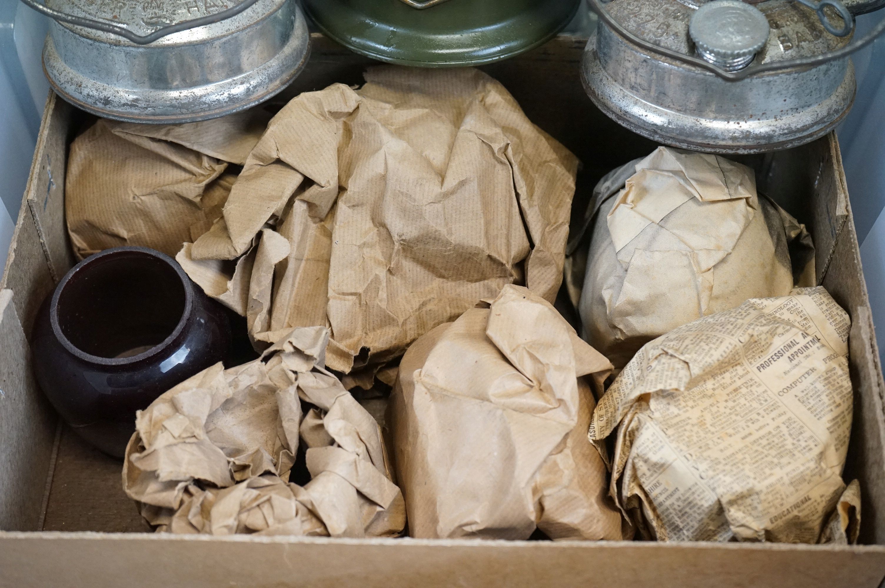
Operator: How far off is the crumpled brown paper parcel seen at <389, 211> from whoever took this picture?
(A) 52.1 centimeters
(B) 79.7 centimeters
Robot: B
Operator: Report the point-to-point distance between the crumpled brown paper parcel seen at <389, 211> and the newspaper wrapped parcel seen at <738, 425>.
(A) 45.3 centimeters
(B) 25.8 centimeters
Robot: B
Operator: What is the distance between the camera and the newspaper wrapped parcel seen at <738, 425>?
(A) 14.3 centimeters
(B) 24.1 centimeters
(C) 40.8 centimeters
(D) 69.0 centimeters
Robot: D
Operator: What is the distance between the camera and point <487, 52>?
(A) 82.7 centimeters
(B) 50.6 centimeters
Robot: A
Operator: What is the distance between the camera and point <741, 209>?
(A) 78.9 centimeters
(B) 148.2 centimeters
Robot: A
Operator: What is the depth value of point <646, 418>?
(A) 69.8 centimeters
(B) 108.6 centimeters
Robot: A
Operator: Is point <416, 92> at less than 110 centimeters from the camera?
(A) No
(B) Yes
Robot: B
